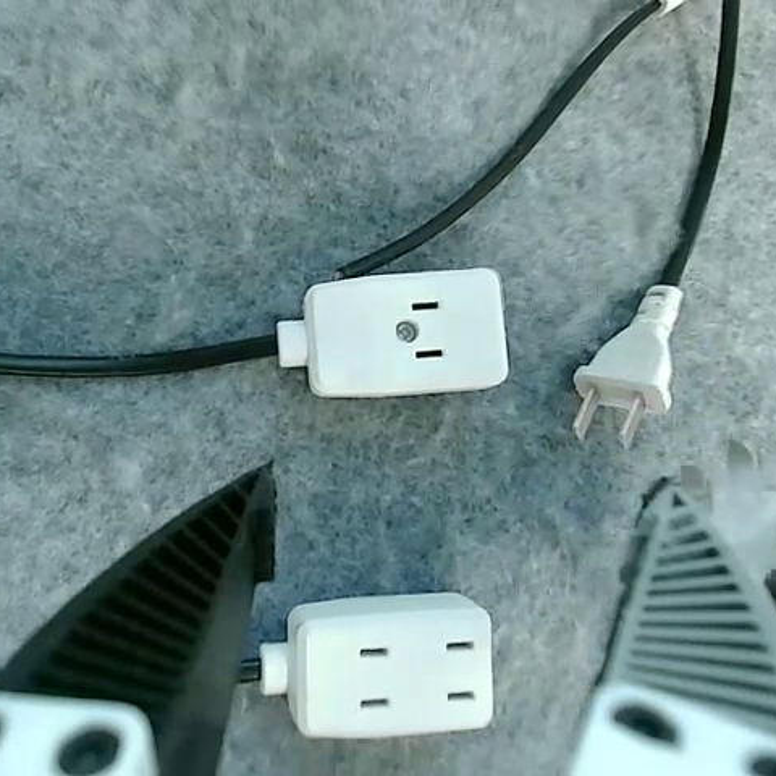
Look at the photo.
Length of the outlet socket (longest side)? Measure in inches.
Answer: Roughly 2.2 inches.
